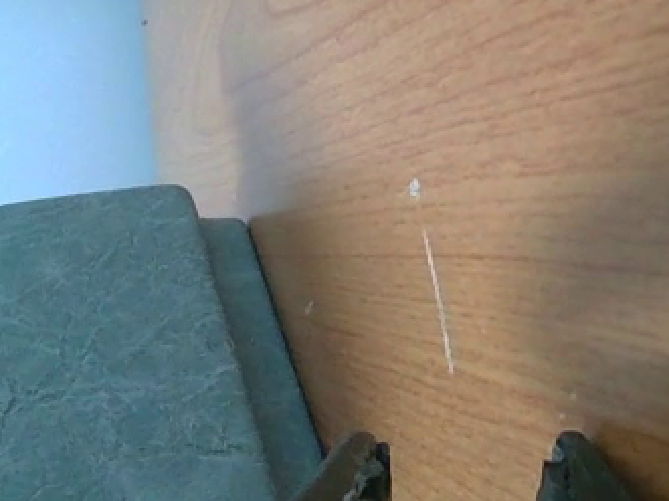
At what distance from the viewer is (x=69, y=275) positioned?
0.240m

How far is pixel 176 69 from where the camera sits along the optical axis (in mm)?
472

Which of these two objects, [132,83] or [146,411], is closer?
[146,411]

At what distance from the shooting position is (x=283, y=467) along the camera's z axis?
20.8 cm

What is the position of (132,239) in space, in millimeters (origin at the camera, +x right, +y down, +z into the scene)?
(-61, -4, 254)

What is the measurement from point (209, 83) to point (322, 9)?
18.4cm

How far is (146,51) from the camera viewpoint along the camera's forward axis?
0.709 metres

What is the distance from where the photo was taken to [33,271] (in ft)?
0.794

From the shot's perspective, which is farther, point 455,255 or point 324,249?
point 324,249

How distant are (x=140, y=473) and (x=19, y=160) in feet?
2.088

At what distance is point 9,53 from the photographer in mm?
757

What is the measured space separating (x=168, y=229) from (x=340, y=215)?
0.095m

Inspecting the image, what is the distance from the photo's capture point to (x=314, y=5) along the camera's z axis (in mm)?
182

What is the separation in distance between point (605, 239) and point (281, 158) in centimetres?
15.7

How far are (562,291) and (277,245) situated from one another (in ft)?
0.538

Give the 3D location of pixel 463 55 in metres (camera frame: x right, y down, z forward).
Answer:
(0.018, -0.028, 0.111)

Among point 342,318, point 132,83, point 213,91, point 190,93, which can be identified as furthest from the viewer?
point 132,83

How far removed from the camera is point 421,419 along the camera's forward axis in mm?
144

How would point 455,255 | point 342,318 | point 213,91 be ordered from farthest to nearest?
point 213,91 > point 342,318 > point 455,255

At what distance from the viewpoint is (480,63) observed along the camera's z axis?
106mm

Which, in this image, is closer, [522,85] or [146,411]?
[522,85]

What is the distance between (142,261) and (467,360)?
0.480 feet

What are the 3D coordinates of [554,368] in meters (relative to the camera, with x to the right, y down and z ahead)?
(0.027, 0.015, 0.097)
